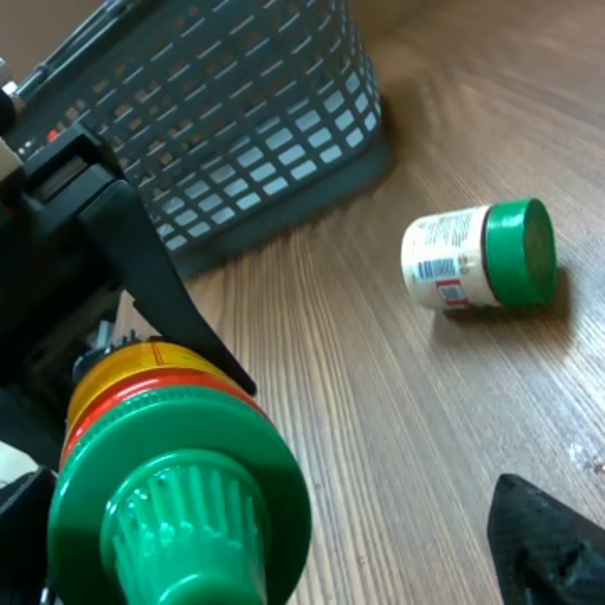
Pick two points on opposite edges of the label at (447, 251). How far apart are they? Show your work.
Actual size ≈ 6.2 cm
Endpoints: (444, 213), (452, 307)
Apparent size = √((452 - 444)² + (307 - 213)²) = 94 px
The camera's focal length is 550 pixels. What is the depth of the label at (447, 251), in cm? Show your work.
Distance from the camera = focal length · actual size / apparent size = 550 · 6.2 / 94 = 36.3 cm
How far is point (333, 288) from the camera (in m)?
0.496
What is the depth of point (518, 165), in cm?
45.5
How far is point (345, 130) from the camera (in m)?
0.537
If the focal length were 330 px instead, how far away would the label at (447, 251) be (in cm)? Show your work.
Distance from the camera = focal length · actual size / apparent size = 330 · 6.2 / 94 = 21.8 cm
